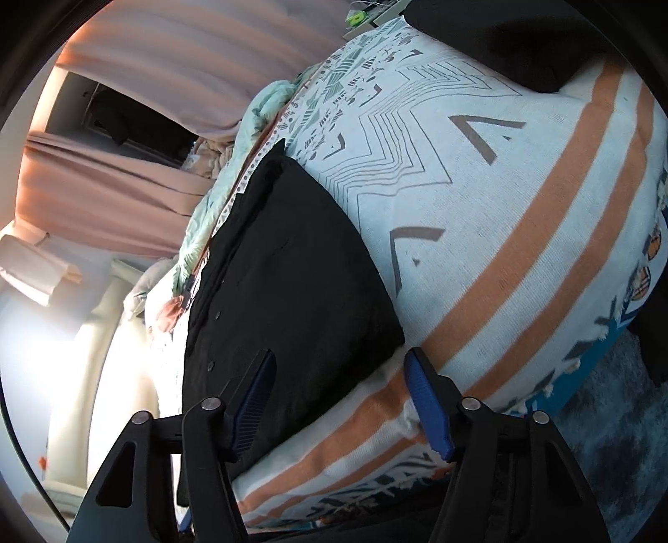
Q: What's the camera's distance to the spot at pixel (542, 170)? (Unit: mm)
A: 76
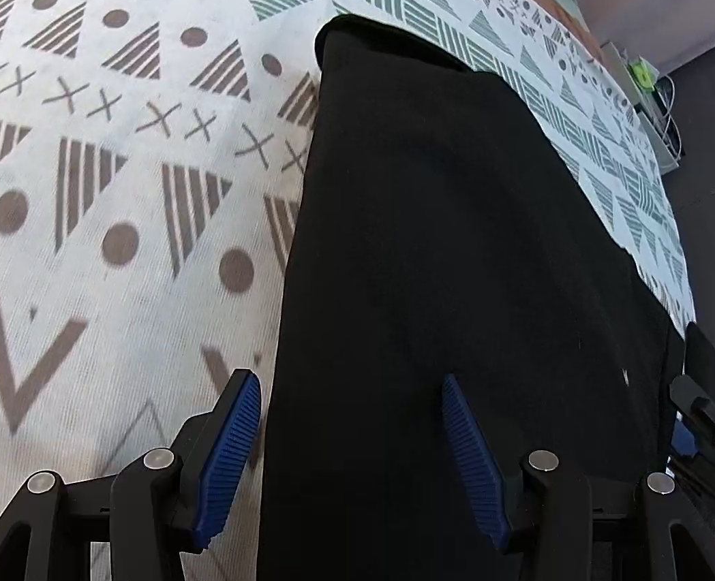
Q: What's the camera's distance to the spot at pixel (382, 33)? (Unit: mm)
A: 174
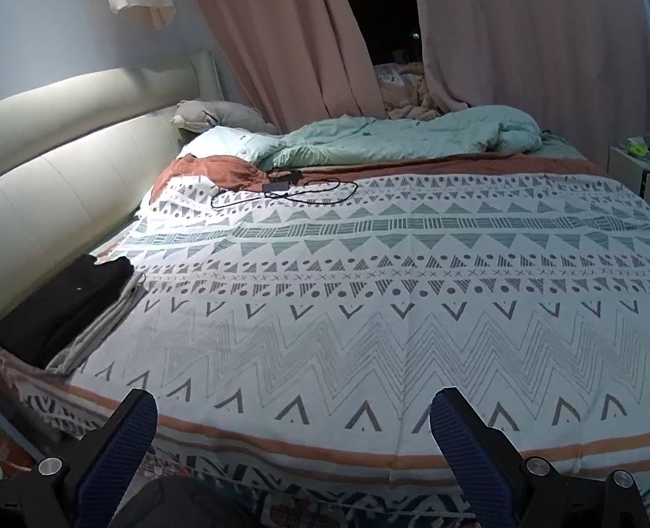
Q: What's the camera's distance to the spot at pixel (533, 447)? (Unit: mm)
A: 283
